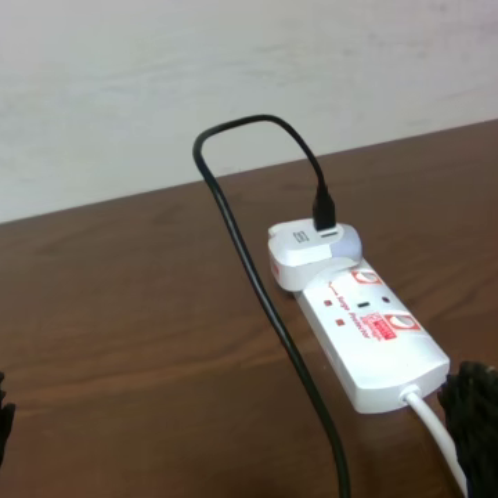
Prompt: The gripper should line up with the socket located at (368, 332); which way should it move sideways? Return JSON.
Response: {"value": "right"}

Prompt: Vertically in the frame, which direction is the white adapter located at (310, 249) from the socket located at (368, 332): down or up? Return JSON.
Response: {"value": "up"}

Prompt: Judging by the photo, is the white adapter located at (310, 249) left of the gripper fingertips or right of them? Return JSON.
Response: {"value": "right"}

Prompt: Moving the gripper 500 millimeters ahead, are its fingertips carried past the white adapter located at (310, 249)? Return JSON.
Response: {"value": true}

